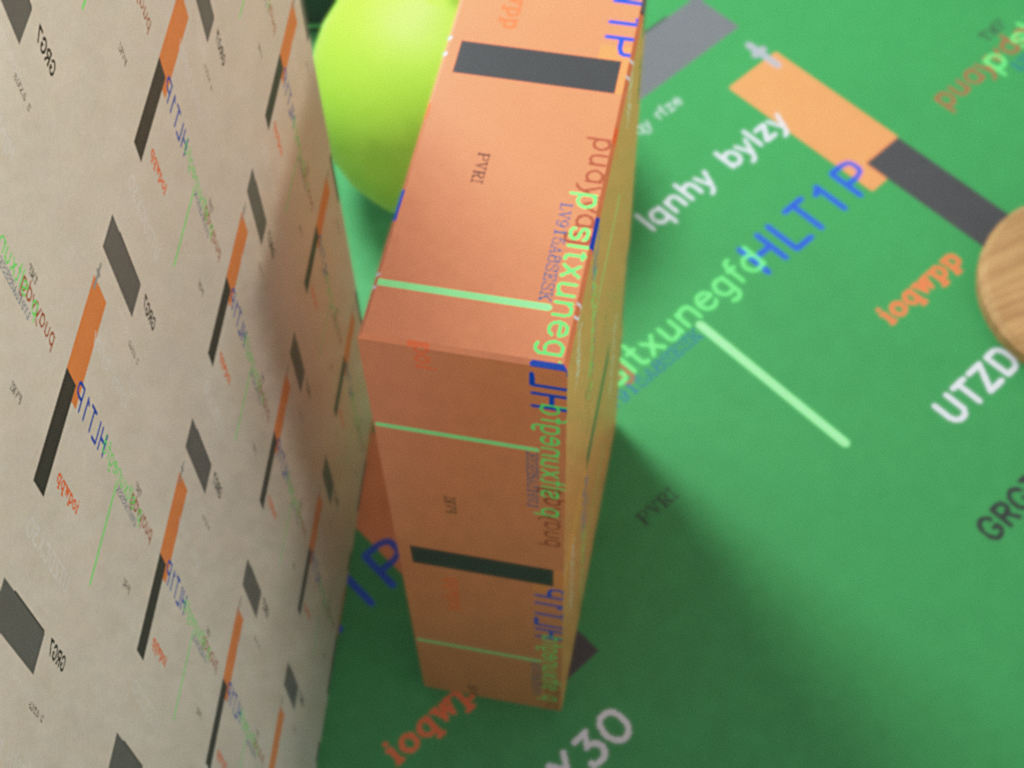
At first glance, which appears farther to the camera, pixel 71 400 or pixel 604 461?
pixel 604 461

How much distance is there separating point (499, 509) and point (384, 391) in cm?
4.3

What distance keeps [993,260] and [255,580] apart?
0.855ft

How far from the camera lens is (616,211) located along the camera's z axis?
305 millimetres

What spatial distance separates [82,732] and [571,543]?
0.143 m

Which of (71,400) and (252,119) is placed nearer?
(71,400)

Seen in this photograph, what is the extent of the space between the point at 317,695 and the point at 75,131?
0.220m

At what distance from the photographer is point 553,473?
11.09 inches

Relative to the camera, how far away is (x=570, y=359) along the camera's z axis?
0.829ft

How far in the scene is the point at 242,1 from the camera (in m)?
0.261

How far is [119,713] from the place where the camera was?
220 mm

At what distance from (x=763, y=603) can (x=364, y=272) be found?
6.28 inches

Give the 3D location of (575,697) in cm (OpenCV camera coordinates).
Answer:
(1.7, 8.2, 39.2)

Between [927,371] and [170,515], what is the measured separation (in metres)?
0.271

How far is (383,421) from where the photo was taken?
0.278 metres

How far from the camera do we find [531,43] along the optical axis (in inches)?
11.40

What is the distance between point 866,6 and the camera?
523mm

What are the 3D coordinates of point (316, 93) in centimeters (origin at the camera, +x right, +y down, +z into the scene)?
(-4.3, -6.3, 32.8)

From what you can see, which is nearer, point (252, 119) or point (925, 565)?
point (252, 119)

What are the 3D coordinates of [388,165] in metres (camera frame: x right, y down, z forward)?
(-0.035, -0.062, 0.428)

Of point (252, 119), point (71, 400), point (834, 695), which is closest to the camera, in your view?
point (71, 400)

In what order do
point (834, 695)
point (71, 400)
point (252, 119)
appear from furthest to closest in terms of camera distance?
point (834, 695) → point (252, 119) → point (71, 400)

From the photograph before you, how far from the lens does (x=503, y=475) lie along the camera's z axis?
0.940ft
